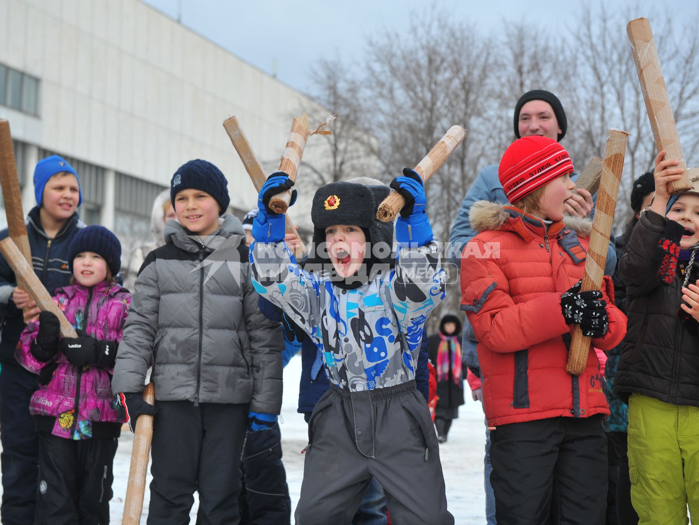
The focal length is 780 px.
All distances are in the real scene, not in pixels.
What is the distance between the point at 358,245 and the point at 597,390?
1.13 m

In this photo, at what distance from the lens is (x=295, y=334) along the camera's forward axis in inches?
147

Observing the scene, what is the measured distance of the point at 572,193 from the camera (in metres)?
3.58

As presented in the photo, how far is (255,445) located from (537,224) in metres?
2.16

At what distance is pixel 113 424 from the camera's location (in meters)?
4.18

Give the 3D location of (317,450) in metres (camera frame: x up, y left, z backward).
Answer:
(-0.76, 0.13, -3.17)

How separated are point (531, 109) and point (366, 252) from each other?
155 cm

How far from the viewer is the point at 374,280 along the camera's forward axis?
3.26 m

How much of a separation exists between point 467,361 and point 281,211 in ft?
4.83

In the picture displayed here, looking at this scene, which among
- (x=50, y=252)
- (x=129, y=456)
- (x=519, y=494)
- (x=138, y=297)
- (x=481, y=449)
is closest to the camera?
(x=519, y=494)

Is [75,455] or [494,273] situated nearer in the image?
[494,273]

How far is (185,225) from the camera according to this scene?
407 cm

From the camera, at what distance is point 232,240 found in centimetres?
410

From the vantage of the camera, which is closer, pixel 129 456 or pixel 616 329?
pixel 616 329

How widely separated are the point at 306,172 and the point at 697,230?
2445 centimetres

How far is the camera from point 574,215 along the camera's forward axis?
11.9 feet

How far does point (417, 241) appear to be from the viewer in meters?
3.07

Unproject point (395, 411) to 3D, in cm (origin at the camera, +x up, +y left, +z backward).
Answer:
(-59, -18, -314)

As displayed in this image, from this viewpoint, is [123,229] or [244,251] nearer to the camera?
[244,251]

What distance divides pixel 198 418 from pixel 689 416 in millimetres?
2238

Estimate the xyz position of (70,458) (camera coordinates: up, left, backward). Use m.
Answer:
(-1.03, 1.47, -4.12)

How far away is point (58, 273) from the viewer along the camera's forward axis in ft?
15.3

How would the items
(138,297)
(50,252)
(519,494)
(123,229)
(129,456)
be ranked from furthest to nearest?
(123,229), (129,456), (50,252), (138,297), (519,494)
